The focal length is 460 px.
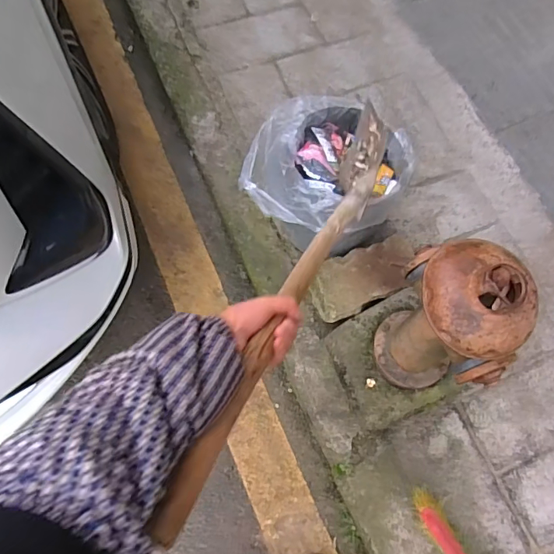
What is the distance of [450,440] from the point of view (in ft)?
3.64

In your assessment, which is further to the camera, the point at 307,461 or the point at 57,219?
the point at 307,461

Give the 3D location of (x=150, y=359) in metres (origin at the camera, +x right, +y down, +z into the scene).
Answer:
(-0.101, 0.066, 0.372)

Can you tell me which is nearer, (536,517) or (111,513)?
(111,513)

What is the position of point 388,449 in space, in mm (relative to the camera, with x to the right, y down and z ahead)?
(277, 427, 1102)

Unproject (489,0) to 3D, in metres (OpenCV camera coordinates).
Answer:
(0.801, -1.036, 1.723)

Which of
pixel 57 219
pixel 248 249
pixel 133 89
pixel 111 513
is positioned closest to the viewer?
pixel 111 513

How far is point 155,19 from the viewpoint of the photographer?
162.6 centimetres

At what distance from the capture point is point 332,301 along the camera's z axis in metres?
1.14

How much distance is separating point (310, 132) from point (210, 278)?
507mm

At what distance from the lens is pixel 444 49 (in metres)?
1.63

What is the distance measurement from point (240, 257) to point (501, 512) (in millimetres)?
942

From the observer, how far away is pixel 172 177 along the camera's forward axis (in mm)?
1499

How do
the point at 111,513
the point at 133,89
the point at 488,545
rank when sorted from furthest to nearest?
the point at 133,89 > the point at 488,545 > the point at 111,513

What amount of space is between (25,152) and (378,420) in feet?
2.84

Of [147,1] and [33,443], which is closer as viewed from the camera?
[33,443]

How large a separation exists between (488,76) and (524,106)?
0.16 meters

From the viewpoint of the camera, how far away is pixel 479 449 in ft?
3.62

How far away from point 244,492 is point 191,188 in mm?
914

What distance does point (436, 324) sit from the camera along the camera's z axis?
686 mm

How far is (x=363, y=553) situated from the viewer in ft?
3.58

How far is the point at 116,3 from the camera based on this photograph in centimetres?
175.7

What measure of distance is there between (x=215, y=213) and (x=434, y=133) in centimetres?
74.4
